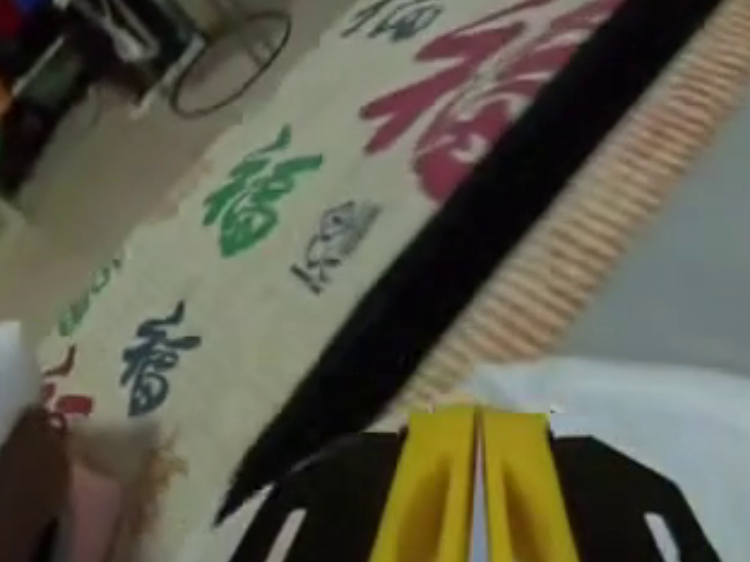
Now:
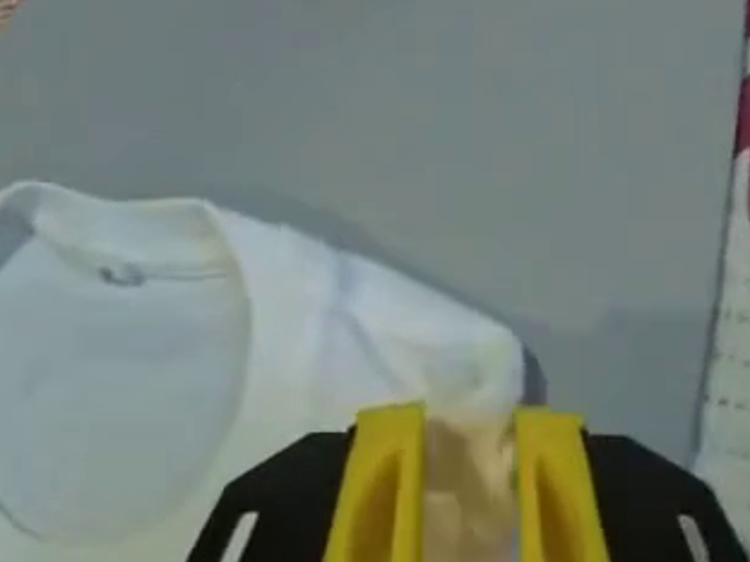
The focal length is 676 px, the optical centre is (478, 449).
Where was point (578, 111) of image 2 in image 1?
out of view
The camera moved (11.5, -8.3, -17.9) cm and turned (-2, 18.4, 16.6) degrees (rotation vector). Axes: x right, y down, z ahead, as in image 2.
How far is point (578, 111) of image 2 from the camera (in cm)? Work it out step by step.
Match in image 1: out of view, so can't triangulate
Depth ≈ 27.7 cm
